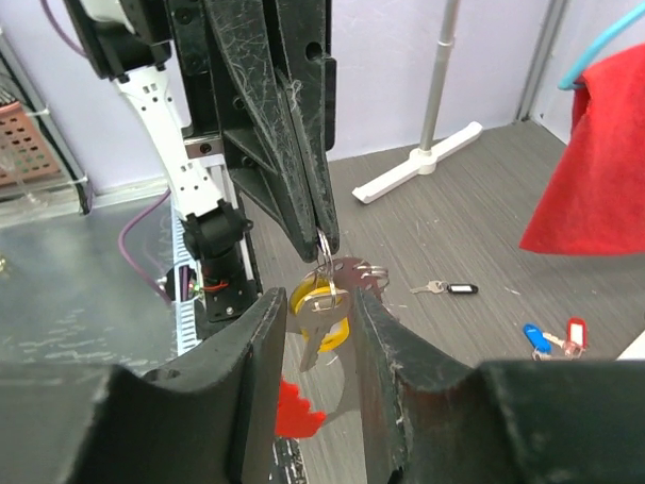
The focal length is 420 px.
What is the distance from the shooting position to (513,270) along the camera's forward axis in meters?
0.67

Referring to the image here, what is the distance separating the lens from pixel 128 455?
0.04 meters

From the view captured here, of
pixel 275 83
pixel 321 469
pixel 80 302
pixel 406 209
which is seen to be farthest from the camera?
pixel 406 209

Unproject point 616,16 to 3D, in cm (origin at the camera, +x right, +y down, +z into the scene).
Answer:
(53.4, -40.9, 75.3)

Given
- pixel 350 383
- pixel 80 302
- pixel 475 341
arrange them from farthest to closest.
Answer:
pixel 80 302, pixel 475 341, pixel 350 383

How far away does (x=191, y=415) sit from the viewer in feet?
0.16

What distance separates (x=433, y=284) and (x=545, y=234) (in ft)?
0.63

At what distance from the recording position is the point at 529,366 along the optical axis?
0.113 feet

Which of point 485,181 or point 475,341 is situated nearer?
point 475,341

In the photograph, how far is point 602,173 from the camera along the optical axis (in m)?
0.44

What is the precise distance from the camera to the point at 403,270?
682mm

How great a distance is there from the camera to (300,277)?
0.69m

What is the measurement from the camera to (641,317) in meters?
0.60

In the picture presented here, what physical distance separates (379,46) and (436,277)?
475mm

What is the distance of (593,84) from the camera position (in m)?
0.37

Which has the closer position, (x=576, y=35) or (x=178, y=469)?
(x=178, y=469)

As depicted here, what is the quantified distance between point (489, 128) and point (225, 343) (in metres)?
1.08

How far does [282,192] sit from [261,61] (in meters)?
0.05

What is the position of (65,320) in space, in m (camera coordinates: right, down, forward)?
(-0.401, 0.123, 0.647)

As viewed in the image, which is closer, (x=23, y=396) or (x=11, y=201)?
(x=23, y=396)

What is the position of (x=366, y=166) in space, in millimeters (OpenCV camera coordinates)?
(94, -160, 887)

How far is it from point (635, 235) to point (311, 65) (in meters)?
0.53

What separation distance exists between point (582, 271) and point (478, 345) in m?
0.23
